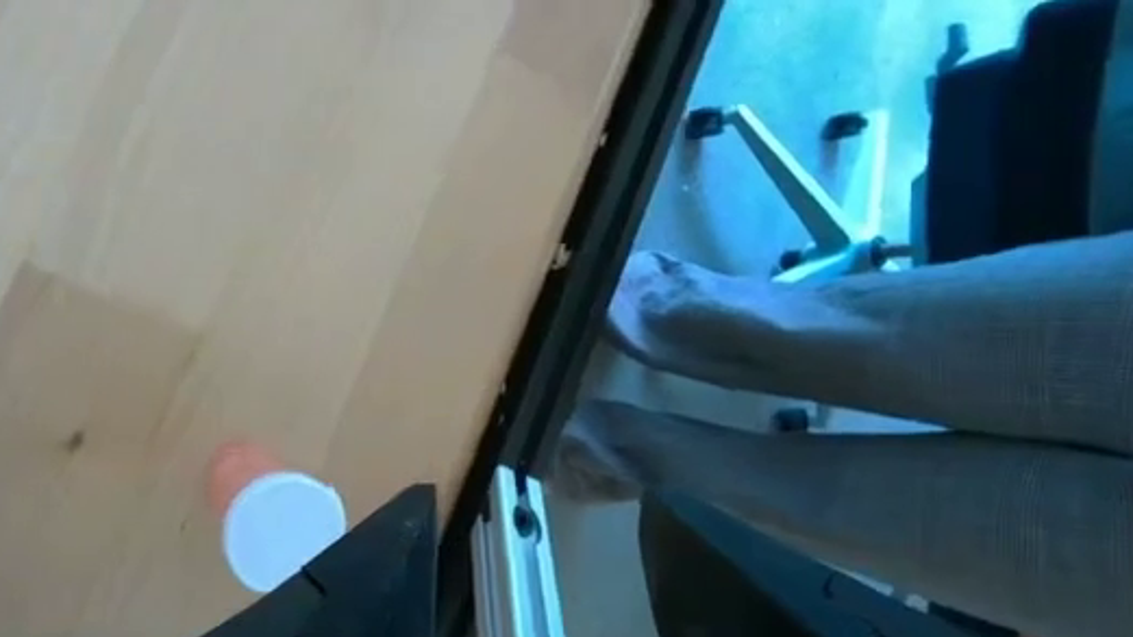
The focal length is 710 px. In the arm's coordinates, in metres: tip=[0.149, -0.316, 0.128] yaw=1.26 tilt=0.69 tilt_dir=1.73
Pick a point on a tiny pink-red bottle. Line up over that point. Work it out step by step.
Tiny pink-red bottle: at (275, 529)
Going straight down, the gripper lands at: (271, 448)
Gap right in the image ≈ -0.020 m
Gap up in the image ≈ -0.010 m
Image right, in the arm's axes = (cos(yaw), sin(yaw)) = (cos(1.26), sin(1.26)) = (0.306, 0.952)
Image up, in the arm's axes = (-sin(yaw), cos(yaw)) = (-0.952, 0.306)
Move = gap right × image right + gap up × image up = -0.020 × (0.306, 0.952) + (-0.010) × (-0.952, 0.306) = (0.003, -0.022) m
Target = tip + move = (0.149, -0.316) + (0.003, -0.022) = (0.152, -0.338) m
Length of the move = √(0.003² + (-0.022)²) = 0.022 m
Lined up before the move (within 0.02 m)? 0.022 ≥ 0.02, so no
